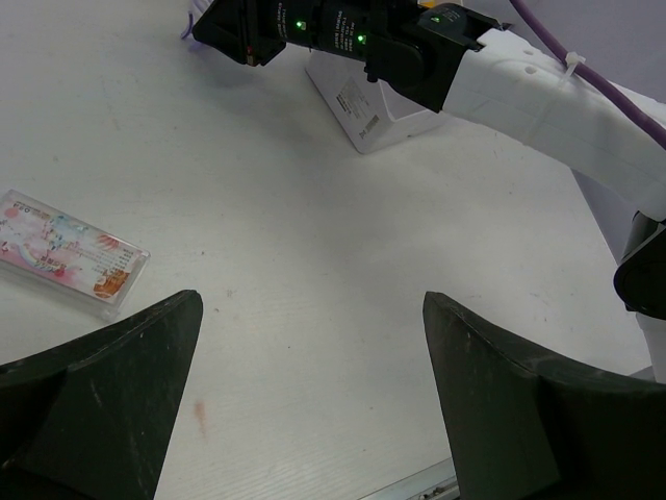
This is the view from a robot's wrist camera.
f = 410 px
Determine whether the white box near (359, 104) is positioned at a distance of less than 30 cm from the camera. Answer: No
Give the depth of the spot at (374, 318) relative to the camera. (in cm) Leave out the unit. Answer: 43.6
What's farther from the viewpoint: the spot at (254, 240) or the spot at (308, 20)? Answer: spot at (254, 240)
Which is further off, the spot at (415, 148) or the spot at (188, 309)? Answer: spot at (415, 148)
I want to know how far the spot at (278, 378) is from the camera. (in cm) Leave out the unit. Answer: 37.0
